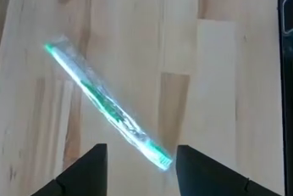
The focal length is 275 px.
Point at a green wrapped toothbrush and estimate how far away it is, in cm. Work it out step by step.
Location: (107, 109)
Edges: (54, 42), (167, 170)
Span in pixels = sqrt((167 - 54)^2 + (170 - 42)^2) = 171 px
True span ≈ 18.4 cm
Depth = focal length * true span / span in pixels = 275 * 18.4 / 171 = 29.6 cm
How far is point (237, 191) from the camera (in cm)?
6.7
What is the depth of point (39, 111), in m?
0.29
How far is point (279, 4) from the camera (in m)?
0.32
